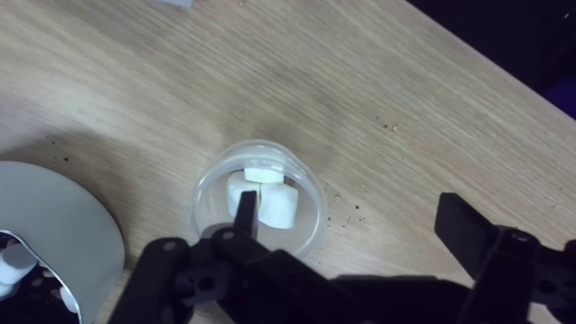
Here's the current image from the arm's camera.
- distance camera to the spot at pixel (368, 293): 8.9 cm
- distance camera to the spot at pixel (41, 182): 25.5 cm
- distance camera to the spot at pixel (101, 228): 27.5 cm
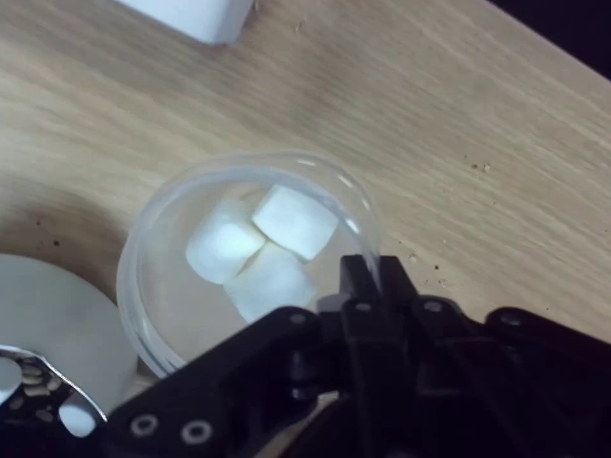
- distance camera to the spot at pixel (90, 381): 25.3 cm
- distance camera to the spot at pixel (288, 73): 24.8 cm
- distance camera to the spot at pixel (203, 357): 10.4 cm
